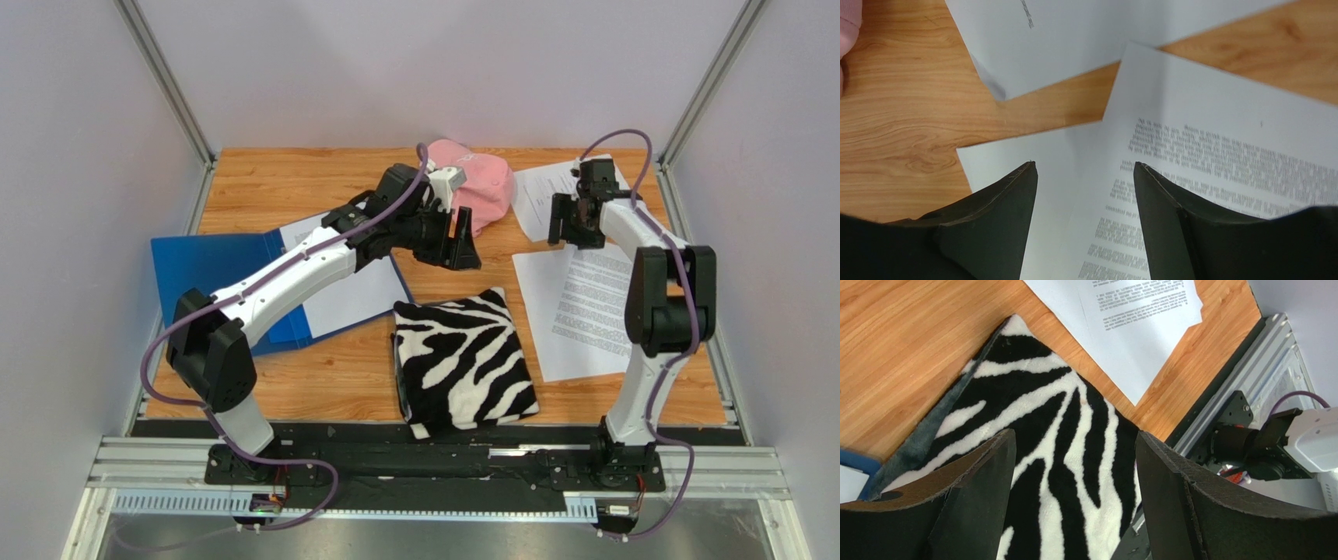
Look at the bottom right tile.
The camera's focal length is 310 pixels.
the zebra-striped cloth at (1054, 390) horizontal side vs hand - left
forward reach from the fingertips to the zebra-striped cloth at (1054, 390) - 5 inches
